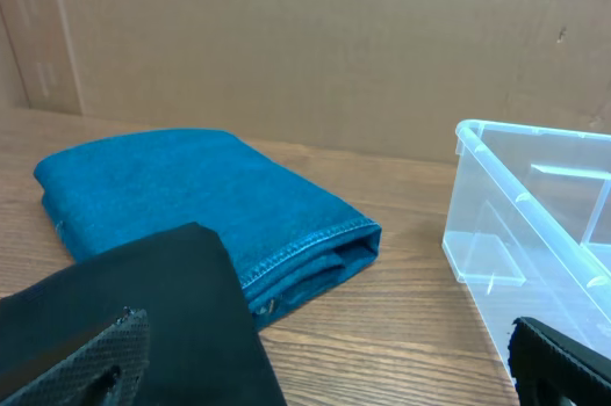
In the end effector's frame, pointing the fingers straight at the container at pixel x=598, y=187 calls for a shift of 28.9 cm right and 9.3 cm down.
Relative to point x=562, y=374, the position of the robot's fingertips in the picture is higher.
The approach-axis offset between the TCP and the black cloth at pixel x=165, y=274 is 11.1 cm.
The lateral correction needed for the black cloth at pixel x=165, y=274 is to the left.
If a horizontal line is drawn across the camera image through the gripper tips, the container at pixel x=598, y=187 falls above it.
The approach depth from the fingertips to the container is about 29.3 cm.
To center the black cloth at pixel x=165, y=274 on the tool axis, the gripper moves 9.7 cm left and 6.8 cm down.
